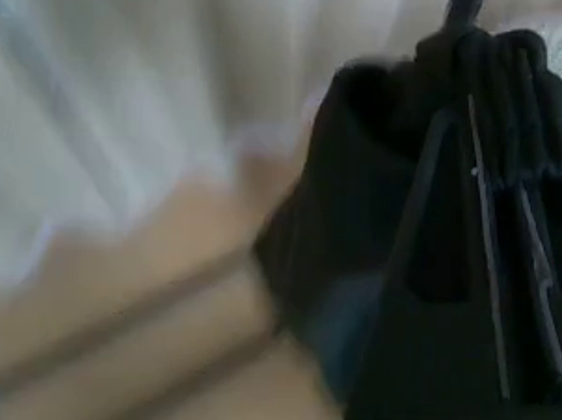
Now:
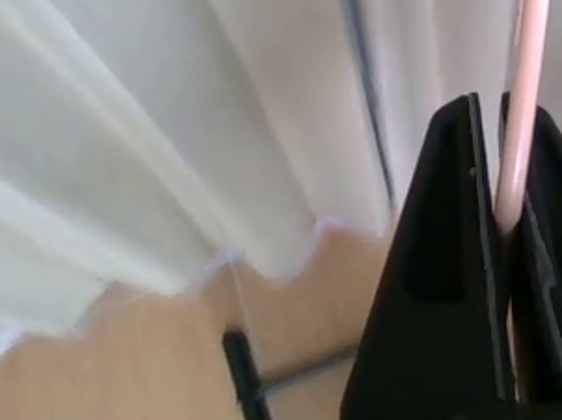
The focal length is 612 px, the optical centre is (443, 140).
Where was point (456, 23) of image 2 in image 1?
[128, 20]
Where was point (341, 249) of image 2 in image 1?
[67, 253]
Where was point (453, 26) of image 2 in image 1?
[126, 24]
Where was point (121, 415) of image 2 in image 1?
out of view
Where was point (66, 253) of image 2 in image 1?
out of view
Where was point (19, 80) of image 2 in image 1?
out of view
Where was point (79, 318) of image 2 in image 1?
out of view
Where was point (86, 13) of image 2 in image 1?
out of view
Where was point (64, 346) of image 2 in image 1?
out of view
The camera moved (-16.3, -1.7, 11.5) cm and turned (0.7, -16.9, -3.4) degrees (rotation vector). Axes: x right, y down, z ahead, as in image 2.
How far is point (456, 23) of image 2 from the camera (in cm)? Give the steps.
In image 1: (128, 20)
Lens distortion: small
Without the rotation = (128, 20) rotated by (-0.7, 16.9, 3.4) degrees = (338, 27)
Parallax in x = 338 - 456 = -118 px
Pixels from centre = 338 - 443 = -105 px
Depth = (focal length · move right - pixels from centre · move ahead) / parallax = (612 · (-16.3) - (-105) · 11.5) / (-118) = (-9975.6 - (-1207.5)) / (-118) = -8768.1 / (-118) = 74.3 cm
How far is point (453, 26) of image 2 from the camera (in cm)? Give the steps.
In image 1: (126, 24)
Lens distortion: small
Without the rotation = (126, 24) rotated by (-0.7, 16.9, 3.4) degrees = (336, 31)
Parallax in x = 336 - 453 = -117 px
Pixels from centre = 336 - 443 = -107 px
Depth = (focal length · move right - pixels from centre · move ahead) / parallax = (612 · (-16.3) - (-107) · 11.5) / (-117) = (-9975.6 - (-1230.5)) / (-117) = -8745.1 / (-117) = 74.7 cm
